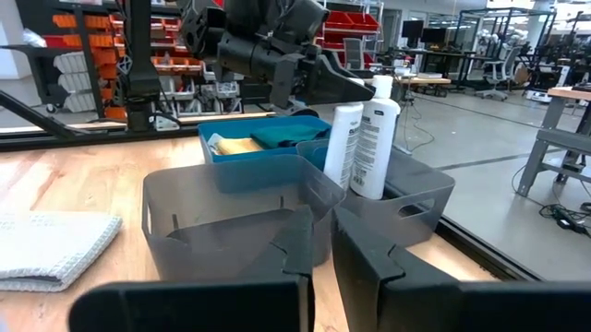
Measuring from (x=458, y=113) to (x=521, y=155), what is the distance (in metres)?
1.72

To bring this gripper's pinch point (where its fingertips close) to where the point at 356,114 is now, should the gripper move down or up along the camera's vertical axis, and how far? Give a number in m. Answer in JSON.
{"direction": "up", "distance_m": 0.089}

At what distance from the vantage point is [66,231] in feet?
1.09

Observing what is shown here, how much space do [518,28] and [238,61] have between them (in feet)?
20.61

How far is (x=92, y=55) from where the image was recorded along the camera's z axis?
2.18 meters

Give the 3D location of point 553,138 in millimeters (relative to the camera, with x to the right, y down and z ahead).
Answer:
(1753, -205, 2023)

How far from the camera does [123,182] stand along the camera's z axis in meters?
0.49

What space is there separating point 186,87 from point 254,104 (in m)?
1.21

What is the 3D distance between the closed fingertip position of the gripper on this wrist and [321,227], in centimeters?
20.0

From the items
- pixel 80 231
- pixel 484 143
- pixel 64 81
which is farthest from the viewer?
pixel 484 143

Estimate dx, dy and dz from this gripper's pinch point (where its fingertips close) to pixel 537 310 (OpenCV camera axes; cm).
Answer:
(1.9, -0.1, -7.3)

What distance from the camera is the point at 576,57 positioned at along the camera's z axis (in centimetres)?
476.9

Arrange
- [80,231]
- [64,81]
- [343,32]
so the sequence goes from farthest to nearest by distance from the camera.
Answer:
[343,32]
[64,81]
[80,231]

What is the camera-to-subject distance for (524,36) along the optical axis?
16.096 ft

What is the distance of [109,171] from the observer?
527mm

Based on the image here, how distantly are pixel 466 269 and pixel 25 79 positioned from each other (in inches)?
205.24

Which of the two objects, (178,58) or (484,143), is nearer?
(178,58)

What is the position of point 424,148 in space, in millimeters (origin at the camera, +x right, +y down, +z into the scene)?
(1369, -213, 3208)

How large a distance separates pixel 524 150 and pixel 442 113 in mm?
1539

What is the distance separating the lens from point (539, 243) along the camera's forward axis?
1.75m

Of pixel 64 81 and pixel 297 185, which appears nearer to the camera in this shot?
pixel 297 185

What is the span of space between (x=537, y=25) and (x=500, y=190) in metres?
4.21

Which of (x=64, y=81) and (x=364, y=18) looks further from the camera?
(x=364, y=18)

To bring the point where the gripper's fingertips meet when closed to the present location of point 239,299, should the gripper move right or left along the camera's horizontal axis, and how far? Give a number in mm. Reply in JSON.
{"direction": "left", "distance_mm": 17}

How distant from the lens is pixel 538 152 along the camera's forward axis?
2121mm

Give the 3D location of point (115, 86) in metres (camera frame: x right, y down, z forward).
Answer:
(-0.386, -0.176, 0.631)

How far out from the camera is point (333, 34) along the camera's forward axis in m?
4.61
